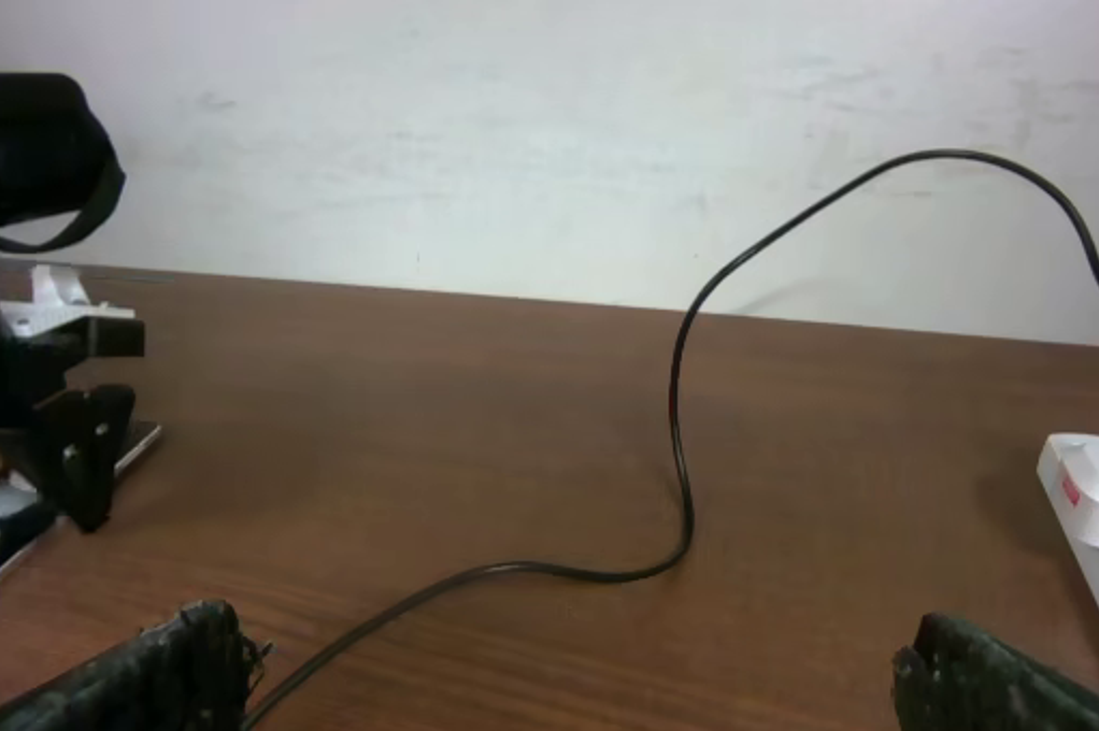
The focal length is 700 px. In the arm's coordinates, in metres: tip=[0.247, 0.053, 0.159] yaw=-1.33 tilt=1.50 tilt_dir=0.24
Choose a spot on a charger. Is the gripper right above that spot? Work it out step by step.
Charger: at (678, 431)
Where the gripper would land: below the picture
Gap right in the picture: about 0.055 m
Gap up in the picture: about 0.314 m
Picture right, in the arm's axes = (cos(yaw), sin(yaw)) = (cos(-1.33), sin(-1.33)) = (0.238, -0.971)
Picture up, in the arm's axes = (-sin(yaw), cos(yaw)) = (0.971, 0.238)
Move = gap right * picture right + gap up * picture up = 0.055 * (0.238, -0.971) + 0.314 * (0.971, 0.238) = (0.318, 0.021) m
Goal = tip + move = (0.247, 0.053) + (0.318, 0.021) = (0.565, 0.074) m
Length of the move = sqrt(0.318^2 + 0.021^2) = 0.319 m
Lined up (within 0.02 m)? 0.319 >= 0.02, so no
